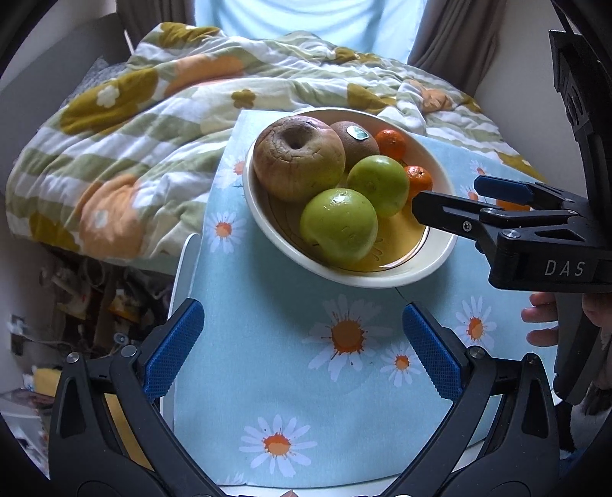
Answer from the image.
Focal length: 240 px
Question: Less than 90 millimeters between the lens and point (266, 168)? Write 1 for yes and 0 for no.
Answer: 0

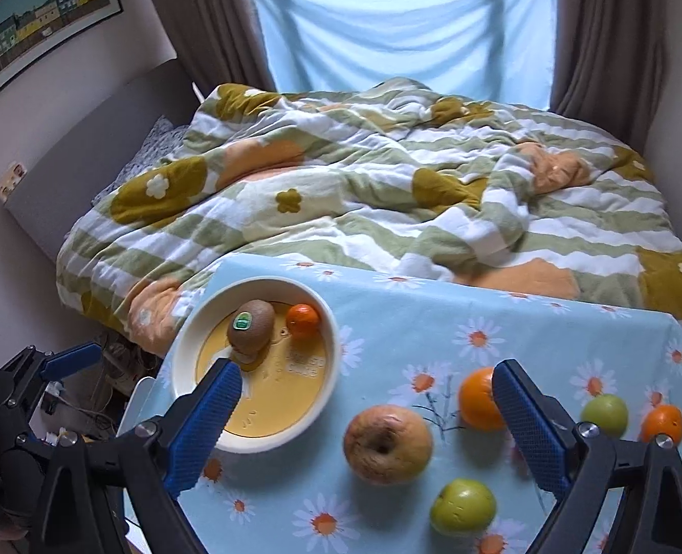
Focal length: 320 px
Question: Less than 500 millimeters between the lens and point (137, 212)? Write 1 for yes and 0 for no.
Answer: 0

